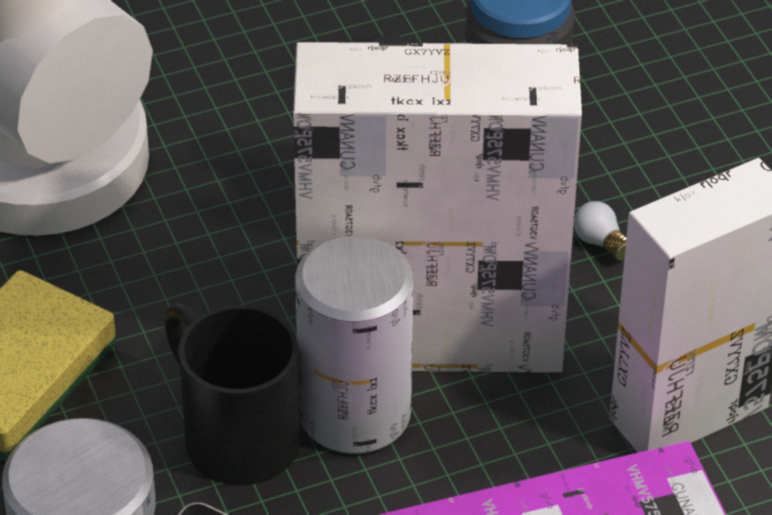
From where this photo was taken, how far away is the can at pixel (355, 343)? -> 5 feet.
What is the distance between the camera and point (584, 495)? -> 5 feet.
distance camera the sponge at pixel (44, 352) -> 5 feet.
